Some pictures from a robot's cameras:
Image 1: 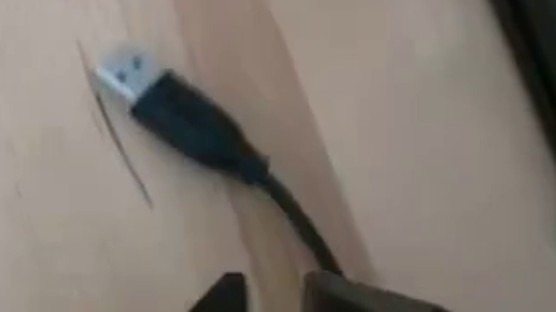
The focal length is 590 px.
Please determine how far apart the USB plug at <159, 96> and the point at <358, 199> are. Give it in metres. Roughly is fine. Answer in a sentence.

That's roughly 0.05 m.

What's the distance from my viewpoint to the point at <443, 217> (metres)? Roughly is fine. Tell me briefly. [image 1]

Somewhere near 0.15 m.

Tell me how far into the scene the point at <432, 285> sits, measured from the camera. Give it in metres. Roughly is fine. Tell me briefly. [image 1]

0.15 m.

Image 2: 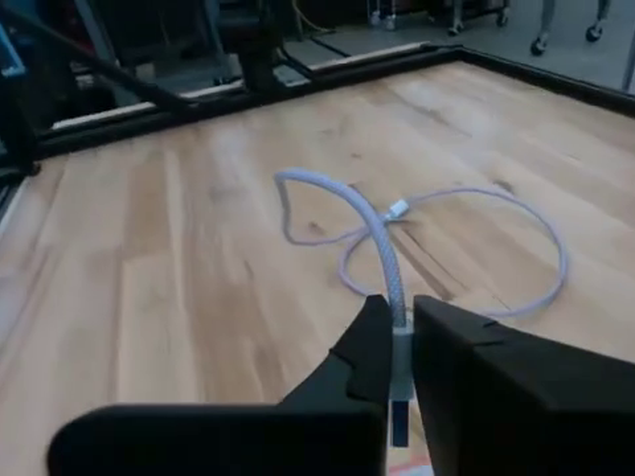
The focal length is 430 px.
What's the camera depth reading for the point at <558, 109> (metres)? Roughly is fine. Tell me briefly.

Maybe 0.54 m.

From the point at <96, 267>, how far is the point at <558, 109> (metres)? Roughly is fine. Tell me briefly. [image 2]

Estimated: 0.57 m.

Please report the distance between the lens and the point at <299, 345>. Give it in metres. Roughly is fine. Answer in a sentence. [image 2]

The camera is 0.28 m from the point at <299, 345>.

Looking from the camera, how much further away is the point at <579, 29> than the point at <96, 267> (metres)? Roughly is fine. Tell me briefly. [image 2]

3.10 m behind.

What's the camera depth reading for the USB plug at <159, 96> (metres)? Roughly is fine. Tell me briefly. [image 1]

Close to 0.14 m.

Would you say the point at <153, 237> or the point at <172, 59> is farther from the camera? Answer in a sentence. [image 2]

I think the point at <172, 59>.

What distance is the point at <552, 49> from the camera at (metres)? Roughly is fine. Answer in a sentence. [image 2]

I'd estimate 3.28 m.

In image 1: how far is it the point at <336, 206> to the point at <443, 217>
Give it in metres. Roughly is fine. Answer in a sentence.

I'd say 0.03 m.

